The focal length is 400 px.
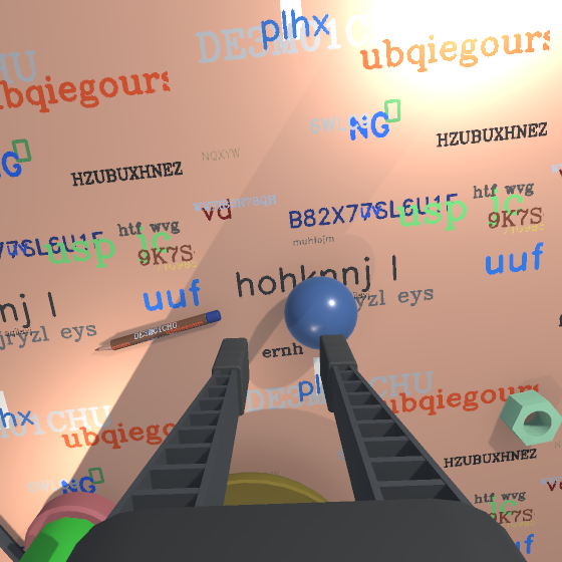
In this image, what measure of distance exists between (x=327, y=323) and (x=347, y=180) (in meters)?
0.117

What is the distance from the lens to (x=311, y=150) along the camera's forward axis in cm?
31.2

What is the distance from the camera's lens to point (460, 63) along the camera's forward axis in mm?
302

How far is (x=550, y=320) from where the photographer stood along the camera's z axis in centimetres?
34.6

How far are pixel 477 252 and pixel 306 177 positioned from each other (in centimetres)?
15.5

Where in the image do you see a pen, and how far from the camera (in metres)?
(162, 331), 0.330 metres

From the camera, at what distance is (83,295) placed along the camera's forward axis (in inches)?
13.09

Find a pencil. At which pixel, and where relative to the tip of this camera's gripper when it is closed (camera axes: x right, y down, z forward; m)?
(10, 546), offset (-0.253, 0.215, 0.207)

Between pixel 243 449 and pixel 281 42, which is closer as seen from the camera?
pixel 281 42

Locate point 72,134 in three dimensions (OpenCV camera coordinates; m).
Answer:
(-0.160, -0.112, 0.306)

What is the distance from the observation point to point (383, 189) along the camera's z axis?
0.320 metres

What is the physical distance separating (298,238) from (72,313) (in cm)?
19.9

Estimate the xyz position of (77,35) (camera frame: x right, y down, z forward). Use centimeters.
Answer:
(-14.9, -17.9, 29.2)

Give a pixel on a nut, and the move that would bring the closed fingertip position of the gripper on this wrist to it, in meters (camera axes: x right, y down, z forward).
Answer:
[537, 425], offset (0.227, 0.097, 0.192)

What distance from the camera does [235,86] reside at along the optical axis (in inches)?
11.88

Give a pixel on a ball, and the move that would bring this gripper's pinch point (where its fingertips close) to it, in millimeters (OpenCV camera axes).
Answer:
[319, 310], offset (26, -11, 118)

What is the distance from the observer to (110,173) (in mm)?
313

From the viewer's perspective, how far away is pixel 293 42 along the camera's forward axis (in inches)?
11.66

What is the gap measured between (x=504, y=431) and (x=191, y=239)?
32.9 cm
